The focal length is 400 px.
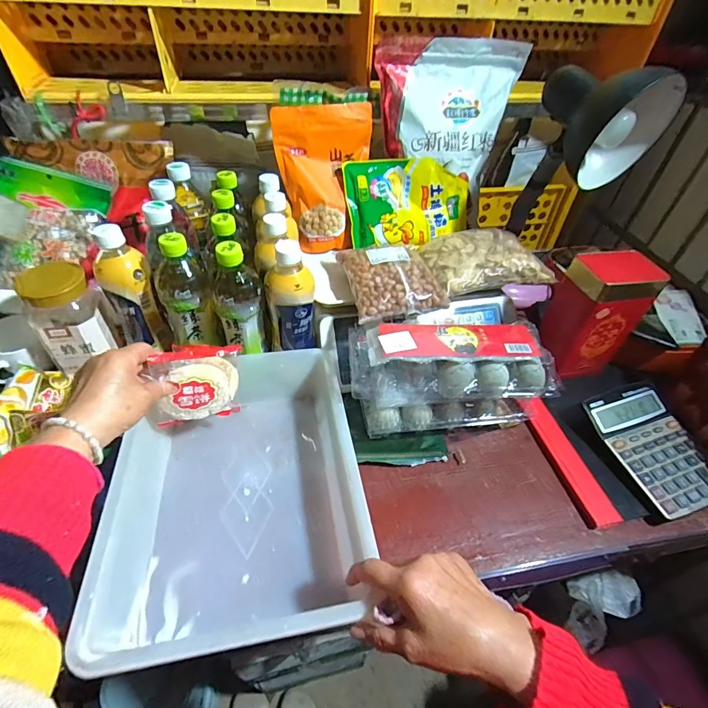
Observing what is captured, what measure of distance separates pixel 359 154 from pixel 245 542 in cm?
58.9

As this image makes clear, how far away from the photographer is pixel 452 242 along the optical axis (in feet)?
2.141

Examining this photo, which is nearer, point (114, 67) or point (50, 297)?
point (50, 297)

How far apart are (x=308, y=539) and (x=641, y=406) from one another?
0.488 metres

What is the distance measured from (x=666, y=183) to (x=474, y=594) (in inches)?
34.70

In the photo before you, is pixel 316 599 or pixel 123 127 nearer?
pixel 316 599

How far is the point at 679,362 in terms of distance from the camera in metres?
0.577

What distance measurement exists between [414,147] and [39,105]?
0.556 m

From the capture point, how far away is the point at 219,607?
0.382 metres

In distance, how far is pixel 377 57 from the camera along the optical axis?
62.1cm

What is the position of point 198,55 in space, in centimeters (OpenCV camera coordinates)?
(-29.2, -56.2, 74.8)

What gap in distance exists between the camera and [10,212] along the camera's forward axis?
1.783 ft

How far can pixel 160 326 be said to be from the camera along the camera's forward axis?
57.1 centimetres

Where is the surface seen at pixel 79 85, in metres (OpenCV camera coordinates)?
(-0.428, -0.419, 0.620)

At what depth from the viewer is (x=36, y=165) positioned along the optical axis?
61.2cm

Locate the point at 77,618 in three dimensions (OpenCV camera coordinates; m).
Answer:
(-0.216, 0.206, 0.310)

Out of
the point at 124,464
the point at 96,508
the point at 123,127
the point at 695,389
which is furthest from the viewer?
the point at 123,127

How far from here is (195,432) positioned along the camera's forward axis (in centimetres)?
53.2

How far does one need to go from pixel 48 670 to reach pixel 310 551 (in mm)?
230

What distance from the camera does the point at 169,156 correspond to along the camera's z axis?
2.043ft

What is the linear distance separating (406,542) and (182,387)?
306mm

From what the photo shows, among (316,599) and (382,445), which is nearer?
(316,599)

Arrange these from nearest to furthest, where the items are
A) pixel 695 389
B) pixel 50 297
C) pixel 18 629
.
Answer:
pixel 18 629 → pixel 50 297 → pixel 695 389
